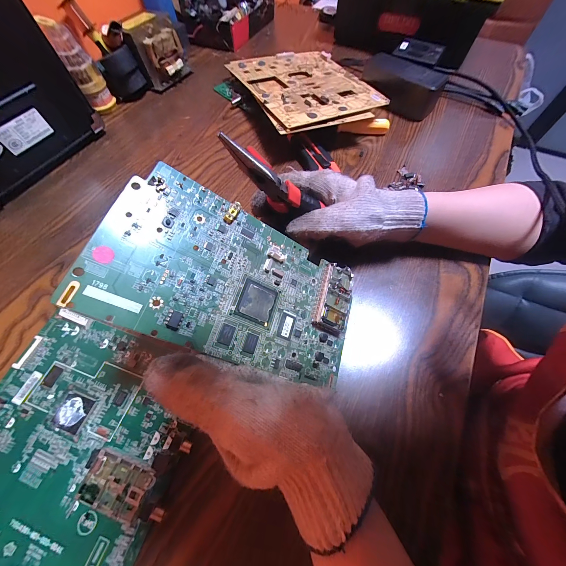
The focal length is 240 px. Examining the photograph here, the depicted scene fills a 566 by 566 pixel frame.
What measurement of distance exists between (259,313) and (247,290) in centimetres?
1.9

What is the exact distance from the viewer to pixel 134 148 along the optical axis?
1.248 ft

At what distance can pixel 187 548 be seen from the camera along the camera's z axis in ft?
0.586

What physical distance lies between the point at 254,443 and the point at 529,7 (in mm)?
1203

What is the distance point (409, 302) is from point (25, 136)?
0.524 m

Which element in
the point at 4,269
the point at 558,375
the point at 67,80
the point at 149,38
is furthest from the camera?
the point at 149,38

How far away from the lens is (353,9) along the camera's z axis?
48.2 cm

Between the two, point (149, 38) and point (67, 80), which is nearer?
point (67, 80)

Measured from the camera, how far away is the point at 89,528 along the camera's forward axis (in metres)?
0.182

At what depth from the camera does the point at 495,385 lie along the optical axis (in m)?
0.375

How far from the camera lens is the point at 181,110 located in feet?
1.429

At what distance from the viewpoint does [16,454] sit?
7.98 inches

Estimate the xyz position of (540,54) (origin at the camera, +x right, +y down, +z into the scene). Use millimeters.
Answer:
(1037, -921, 974)

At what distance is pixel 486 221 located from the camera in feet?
0.821

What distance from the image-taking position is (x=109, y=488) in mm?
189

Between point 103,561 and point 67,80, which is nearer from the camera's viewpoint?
point 103,561

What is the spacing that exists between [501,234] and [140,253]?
0.335 meters

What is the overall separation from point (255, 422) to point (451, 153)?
1.501ft

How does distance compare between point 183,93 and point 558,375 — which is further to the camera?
point 183,93

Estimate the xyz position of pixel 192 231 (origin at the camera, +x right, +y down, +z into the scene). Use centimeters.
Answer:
(-6.0, -3.4, 16.1)

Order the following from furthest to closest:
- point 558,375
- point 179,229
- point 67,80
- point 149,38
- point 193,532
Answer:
point 149,38
point 67,80
point 558,375
point 193,532
point 179,229

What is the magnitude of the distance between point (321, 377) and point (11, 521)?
0.852 ft

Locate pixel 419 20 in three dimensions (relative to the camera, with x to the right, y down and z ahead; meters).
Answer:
(0.236, -0.456, 0.419)
